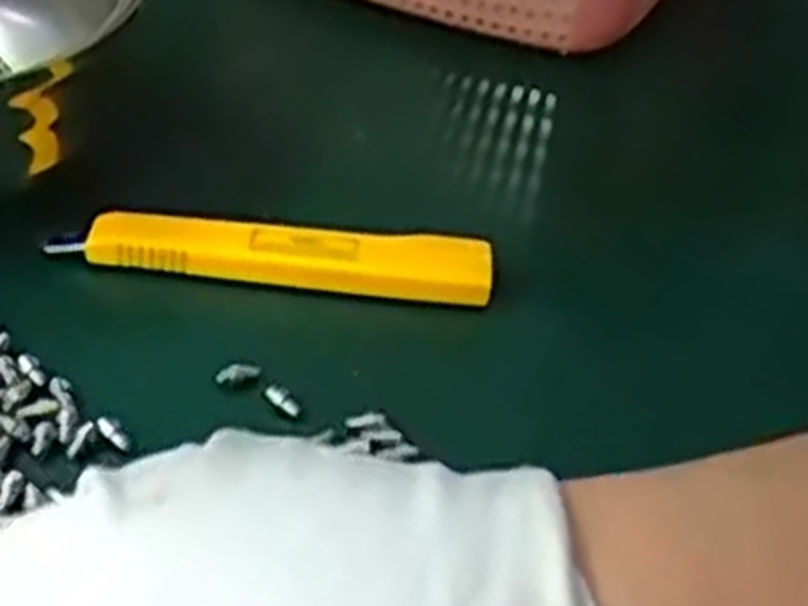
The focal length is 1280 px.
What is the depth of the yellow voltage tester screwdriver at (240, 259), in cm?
36.0
